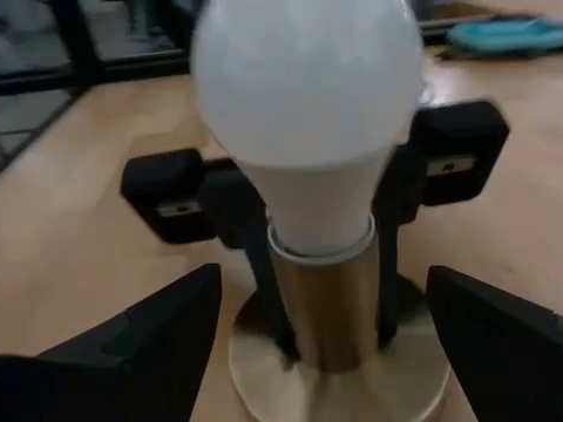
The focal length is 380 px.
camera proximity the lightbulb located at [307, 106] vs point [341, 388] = The lightbulb located at [307, 106].
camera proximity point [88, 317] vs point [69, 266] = Point [88, 317].
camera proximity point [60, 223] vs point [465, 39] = Point [60, 223].
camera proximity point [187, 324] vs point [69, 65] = Point [187, 324].
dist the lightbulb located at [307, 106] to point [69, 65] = 67 cm.
